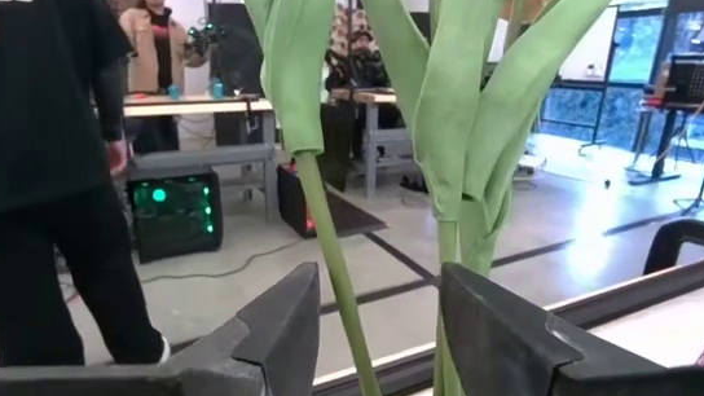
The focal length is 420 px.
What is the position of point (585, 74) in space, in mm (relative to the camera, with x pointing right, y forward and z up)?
(2726, 4976, 1441)

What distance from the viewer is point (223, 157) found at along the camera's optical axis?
260.5 cm

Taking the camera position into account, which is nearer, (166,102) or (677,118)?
(166,102)

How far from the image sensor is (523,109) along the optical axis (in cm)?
12.7

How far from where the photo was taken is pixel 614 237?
9.262 ft

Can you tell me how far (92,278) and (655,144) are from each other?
511.1 centimetres

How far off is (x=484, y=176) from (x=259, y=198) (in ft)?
10.793

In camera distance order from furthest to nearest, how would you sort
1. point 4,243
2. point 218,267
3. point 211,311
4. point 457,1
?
point 218,267
point 211,311
point 4,243
point 457,1

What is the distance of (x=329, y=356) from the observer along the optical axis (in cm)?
159.1

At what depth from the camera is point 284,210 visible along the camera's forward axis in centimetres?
288.7

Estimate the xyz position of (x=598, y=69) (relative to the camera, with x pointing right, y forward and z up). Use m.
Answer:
(2.801, 4.845, 1.462)

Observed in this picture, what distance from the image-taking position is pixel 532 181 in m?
4.023

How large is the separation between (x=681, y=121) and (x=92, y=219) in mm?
4806

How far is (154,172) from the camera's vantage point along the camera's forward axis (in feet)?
7.449

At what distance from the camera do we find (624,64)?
4.640 m

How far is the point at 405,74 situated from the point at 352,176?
138.62 inches

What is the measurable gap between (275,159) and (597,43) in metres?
4.147

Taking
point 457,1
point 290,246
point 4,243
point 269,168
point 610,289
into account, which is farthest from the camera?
point 269,168

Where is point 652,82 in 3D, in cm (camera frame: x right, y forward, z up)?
(309.9, 439.3, 119.1)

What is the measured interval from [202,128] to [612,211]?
316.7 cm

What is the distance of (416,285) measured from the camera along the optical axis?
6.960 feet

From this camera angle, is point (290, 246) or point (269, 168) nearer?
point (290, 246)

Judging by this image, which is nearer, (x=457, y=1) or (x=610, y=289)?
(x=457, y=1)
